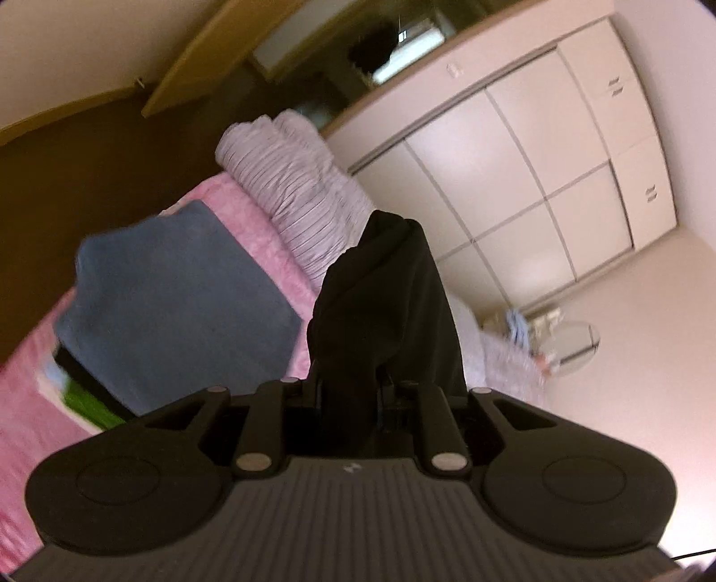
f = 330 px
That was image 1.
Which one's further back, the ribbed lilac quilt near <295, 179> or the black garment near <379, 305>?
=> the ribbed lilac quilt
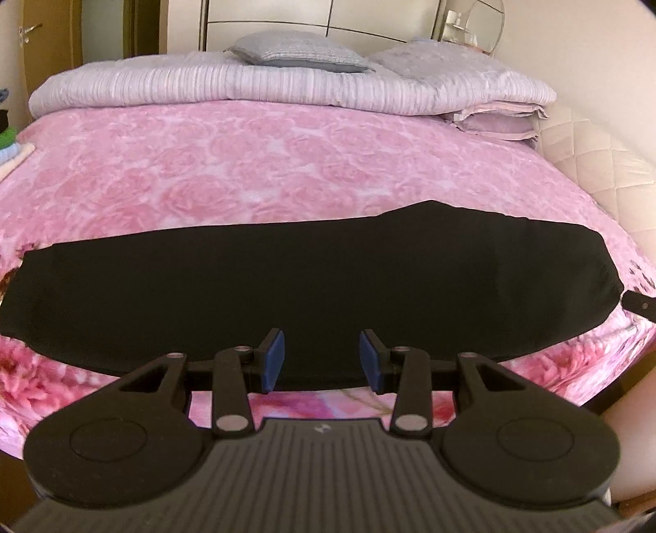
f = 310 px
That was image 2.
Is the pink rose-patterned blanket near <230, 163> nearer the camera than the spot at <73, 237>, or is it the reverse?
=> the spot at <73, 237>
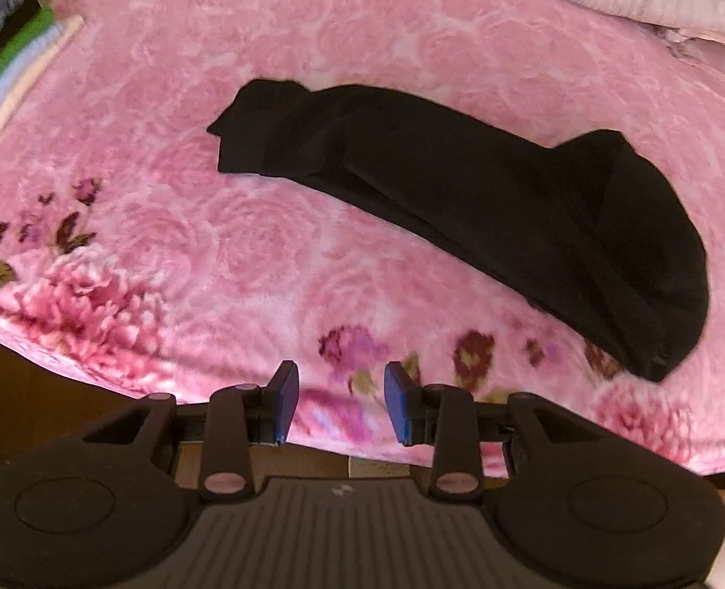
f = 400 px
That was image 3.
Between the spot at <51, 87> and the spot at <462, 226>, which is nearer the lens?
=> the spot at <462, 226>
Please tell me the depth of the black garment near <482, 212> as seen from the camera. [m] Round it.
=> 0.40 meters
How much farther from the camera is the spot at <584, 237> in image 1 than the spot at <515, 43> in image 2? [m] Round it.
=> 0.96 meters
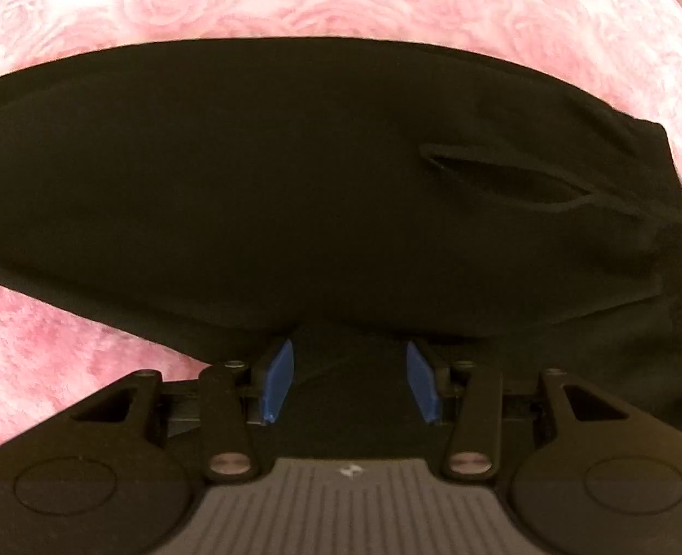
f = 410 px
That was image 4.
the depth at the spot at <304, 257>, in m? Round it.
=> 0.22 meters
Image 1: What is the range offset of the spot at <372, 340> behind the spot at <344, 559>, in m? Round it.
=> 0.08 meters
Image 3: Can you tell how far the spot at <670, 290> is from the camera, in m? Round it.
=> 0.38 meters
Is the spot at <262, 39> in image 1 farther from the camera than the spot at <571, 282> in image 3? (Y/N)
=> Y
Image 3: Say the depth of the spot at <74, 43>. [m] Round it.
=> 0.51 meters
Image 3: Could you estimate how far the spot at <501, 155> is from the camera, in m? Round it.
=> 0.44 meters
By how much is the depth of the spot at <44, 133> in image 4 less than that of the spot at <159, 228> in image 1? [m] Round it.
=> 0.10 meters
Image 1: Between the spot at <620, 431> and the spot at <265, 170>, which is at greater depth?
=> the spot at <620, 431>
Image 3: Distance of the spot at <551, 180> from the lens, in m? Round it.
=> 0.43 meters
